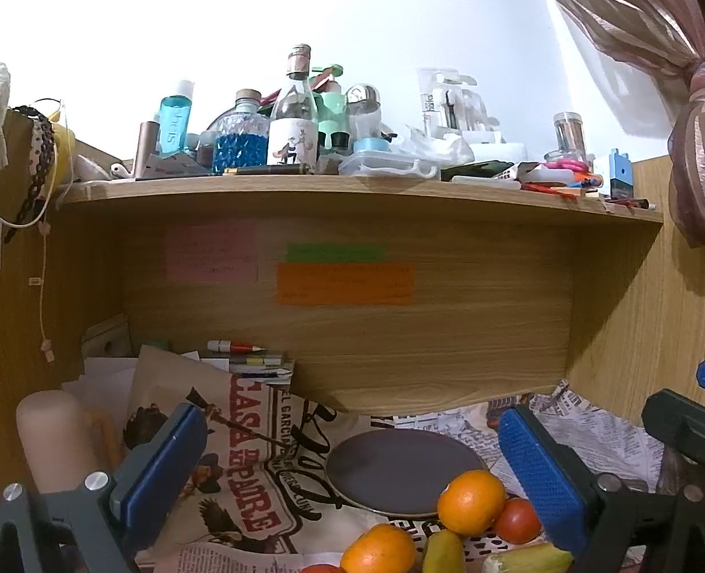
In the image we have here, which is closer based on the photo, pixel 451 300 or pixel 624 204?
pixel 624 204

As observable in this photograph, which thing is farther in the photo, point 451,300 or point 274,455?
point 451,300

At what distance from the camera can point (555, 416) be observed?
1.761 ft

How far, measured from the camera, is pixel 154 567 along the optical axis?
0.185 meters

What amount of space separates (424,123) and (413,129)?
0.181 meters

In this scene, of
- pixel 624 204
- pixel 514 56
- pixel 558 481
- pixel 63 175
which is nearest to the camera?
pixel 558 481

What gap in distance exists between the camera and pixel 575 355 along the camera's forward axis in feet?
1.778

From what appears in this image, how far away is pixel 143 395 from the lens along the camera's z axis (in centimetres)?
34.5

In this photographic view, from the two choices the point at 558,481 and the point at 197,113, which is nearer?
the point at 558,481

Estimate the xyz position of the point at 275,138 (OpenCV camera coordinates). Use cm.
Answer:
(-7.6, -14.7, 32.0)

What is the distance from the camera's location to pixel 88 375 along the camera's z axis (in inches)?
13.72

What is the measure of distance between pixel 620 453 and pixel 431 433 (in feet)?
1.033

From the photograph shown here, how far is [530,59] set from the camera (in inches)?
21.02

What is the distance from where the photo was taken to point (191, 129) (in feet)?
1.600

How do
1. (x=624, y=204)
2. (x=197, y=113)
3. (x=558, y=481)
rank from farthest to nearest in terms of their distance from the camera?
(x=197, y=113) > (x=624, y=204) > (x=558, y=481)

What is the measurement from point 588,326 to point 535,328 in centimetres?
10.1

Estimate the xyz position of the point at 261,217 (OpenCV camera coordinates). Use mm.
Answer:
(-133, -102, 500)

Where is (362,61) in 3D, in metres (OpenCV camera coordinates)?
(0.017, -0.381, 0.507)

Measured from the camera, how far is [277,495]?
1.103 ft

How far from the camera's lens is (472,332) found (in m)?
0.549

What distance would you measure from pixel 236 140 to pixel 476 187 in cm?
24.1

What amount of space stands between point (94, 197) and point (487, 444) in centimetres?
60.3

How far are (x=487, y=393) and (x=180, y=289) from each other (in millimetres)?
537
